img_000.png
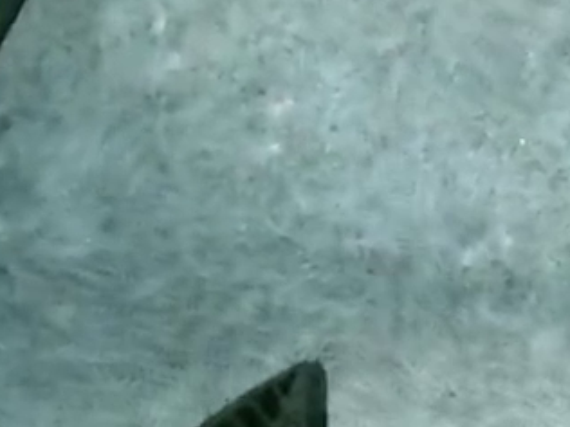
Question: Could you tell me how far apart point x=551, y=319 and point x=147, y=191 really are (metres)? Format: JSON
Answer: {"value_m": 0.082}

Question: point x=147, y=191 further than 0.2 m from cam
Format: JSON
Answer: {"value": false}

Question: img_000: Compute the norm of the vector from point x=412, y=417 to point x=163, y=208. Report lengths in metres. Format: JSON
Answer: {"value_m": 0.063}

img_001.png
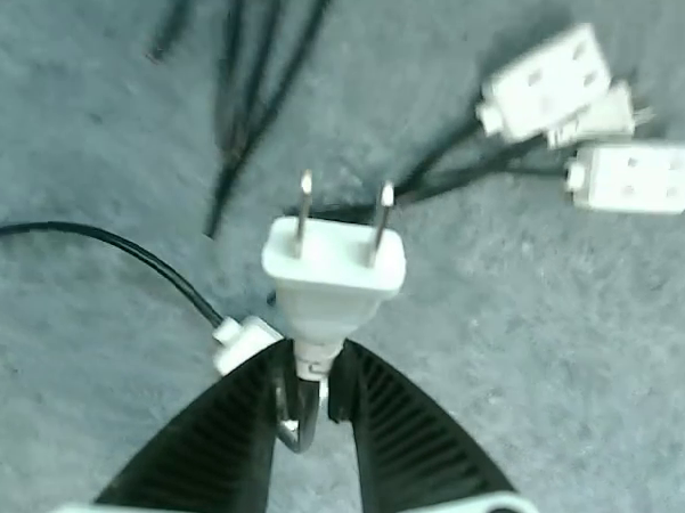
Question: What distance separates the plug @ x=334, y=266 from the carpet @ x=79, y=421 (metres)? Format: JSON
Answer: {"value_m": 0.215}

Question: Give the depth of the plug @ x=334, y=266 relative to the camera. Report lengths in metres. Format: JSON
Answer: {"value_m": 0.095}

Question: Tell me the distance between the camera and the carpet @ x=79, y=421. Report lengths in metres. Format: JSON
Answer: {"value_m": 0.252}

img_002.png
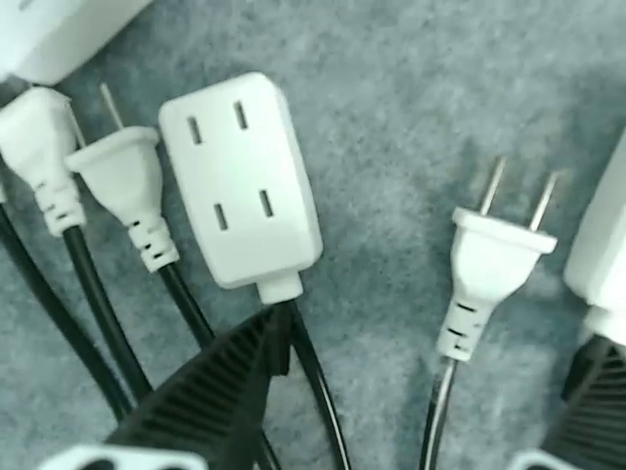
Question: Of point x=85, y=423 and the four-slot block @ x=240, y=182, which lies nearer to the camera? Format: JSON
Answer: {"value": "four-slot block @ x=240, y=182"}

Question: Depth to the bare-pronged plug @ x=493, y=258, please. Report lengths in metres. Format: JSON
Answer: {"value_m": 0.109}

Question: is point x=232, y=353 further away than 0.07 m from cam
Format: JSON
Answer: {"value": true}

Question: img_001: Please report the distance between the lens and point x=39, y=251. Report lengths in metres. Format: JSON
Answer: {"value_m": 0.235}

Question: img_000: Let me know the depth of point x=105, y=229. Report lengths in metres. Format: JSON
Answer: {"value_m": 0.164}

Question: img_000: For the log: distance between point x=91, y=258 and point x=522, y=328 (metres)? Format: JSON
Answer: {"value_m": 0.085}

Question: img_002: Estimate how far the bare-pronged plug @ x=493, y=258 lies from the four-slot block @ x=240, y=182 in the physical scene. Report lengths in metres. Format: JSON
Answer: {"value_m": 0.065}

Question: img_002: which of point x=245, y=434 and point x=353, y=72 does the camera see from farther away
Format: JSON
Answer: {"value": "point x=353, y=72"}

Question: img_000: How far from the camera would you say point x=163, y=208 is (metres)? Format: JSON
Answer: {"value_m": 0.162}

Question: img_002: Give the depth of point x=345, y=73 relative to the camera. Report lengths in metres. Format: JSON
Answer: {"value_m": 0.118}

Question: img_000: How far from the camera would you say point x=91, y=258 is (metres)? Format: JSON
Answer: {"value_m": 0.165}

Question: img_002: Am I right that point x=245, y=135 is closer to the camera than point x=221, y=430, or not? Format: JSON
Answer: {"value": false}

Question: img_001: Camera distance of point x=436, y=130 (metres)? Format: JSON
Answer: {"value_m": 0.238}

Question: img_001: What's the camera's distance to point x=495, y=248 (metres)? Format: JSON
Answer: {"value_m": 0.252}

